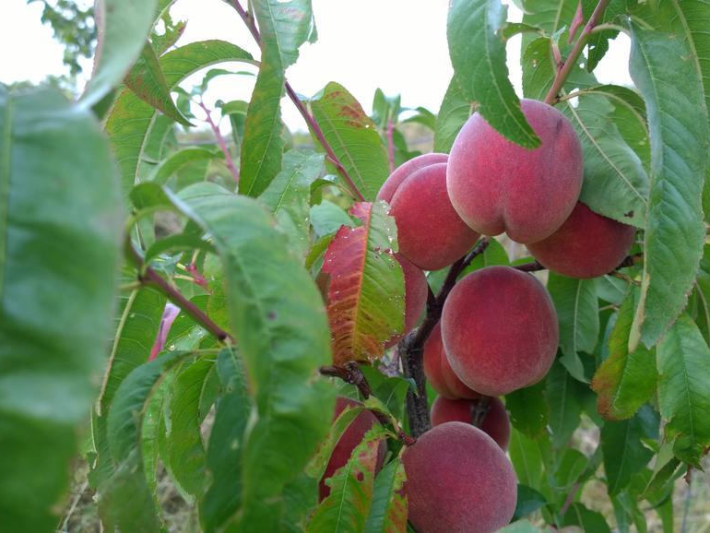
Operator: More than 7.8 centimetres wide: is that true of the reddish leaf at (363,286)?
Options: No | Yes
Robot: No
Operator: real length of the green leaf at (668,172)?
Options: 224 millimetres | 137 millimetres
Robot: 137 millimetres
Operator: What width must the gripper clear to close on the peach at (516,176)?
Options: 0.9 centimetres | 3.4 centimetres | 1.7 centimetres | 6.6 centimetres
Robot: 6.6 centimetres
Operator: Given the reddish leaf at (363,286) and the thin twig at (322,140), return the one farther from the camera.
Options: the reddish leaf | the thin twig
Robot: the thin twig
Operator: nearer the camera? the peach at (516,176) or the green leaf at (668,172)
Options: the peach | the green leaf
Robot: the green leaf
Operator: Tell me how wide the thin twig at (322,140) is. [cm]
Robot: 0.4 centimetres
